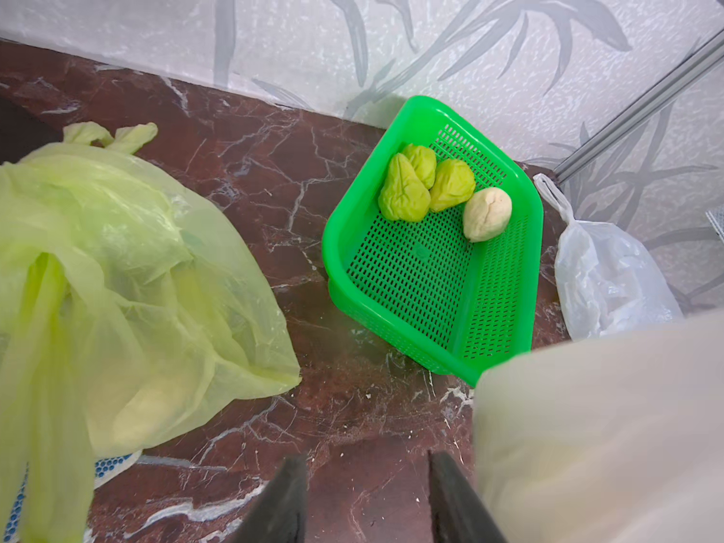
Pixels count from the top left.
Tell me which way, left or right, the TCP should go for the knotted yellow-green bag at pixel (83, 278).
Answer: left
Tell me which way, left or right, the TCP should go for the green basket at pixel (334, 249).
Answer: left
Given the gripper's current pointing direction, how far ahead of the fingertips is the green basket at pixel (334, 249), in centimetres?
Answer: 23 centimetres
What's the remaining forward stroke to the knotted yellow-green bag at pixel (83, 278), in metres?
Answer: 0.07 metres
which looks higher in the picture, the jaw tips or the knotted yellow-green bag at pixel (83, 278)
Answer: the knotted yellow-green bag at pixel (83, 278)
